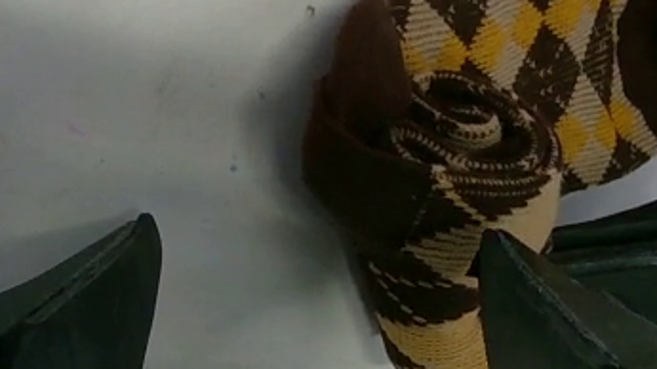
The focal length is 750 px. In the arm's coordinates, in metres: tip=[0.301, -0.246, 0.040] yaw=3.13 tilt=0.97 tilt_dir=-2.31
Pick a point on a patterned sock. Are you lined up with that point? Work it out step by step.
Patterned sock: at (496, 92)
Spot straight below the gripper: (233, 209)
Offset right in the image ≈ 0.055 m
Offset up in the image ≈ 0.026 m
Image right, in the arm's axes = (cos(yaw), sin(yaw)) = (cos(3.13), sin(3.13)) = (-1.000, 0.012)
Image up, in the arm's axes = (-sin(yaw), cos(yaw)) = (-0.012, -1.000)
Move = offset right × image right + offset up × image up = 0.055 × (-1.000, 0.012) + 0.026 × (-0.012, -1.000) = (-0.055, -0.025) m
New position = tip + move = (0.301, -0.246) + (-0.055, -0.025) = (0.246, -0.271) m
Distance to move = √((-0.055)² + (-0.025)²) = 0.060 m
Lined up (within 0.02 m)? 0.060 ≥ 0.02, so no
